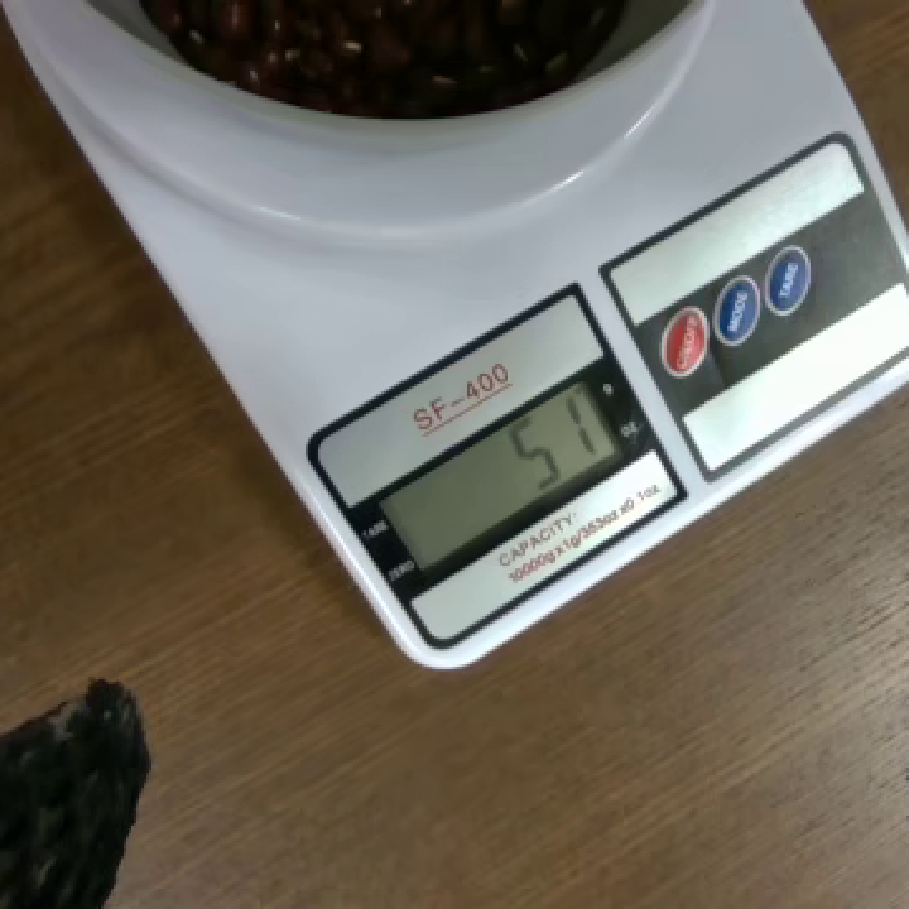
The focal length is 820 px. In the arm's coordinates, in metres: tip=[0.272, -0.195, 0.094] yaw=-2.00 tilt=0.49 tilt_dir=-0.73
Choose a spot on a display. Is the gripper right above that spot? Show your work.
Display: at (551, 445)
Going straight down, the gripper lands at: (478, 612)
Error right in the image ≈ 0.015 m
Error up in the image ≈ 0.037 m
Image right, in the arm's axes = (cos(yaw), sin(yaw)) = (cos(-2.00), sin(-2.00)) = (-0.416, -0.909)
Image up, in the arm's axes = (-sin(yaw), cos(yaw)) = (0.909, -0.416)
Move = error right × image right + error up × image up = 0.015 × (-0.416, -0.909) + 0.037 × (0.909, -0.416) = (0.027, -0.029) m
Target = tip + move = (0.272, -0.195) + (0.027, -0.029) = (0.299, -0.224) m
Length of the move = √(0.027² + (-0.029)²) = 0.040 m
Lined up (within 0.02 m)? 0.040 ≥ 0.02, so no
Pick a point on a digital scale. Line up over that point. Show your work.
Digital scale: at (551, 304)
Going straight down, the gripper lands at: (478, 612)
Error right in the image ≈ 0.014 m
Error up in the image ≈ 0.067 m
Image right, in the arm's axes = (cos(yaw), sin(yaw)) = (cos(-2.00), sin(-2.00)) = (-0.416, -0.909)
Image up, in the arm's axes = (-sin(yaw), cos(yaw)) = (0.909, -0.416)
Move = error right × image right + error up × image up = 0.014 × (-0.416, -0.909) + 0.067 × (0.909, -0.416) = (0.055, -0.041) m
Target = tip + move = (0.272, -0.195) + (0.055, -0.041) = (0.327, -0.236) m
Length of the move = √(0.055² + (-0.041)²) = 0.069 m
Lined up before the move (within 0.02 m)? 0.069 ≥ 0.02, so no
